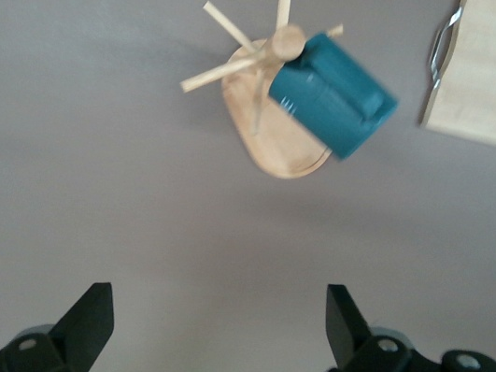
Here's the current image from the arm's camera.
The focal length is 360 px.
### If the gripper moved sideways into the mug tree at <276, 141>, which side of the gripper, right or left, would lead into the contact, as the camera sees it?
right

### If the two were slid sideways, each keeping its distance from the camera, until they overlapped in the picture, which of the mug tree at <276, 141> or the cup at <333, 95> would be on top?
the cup

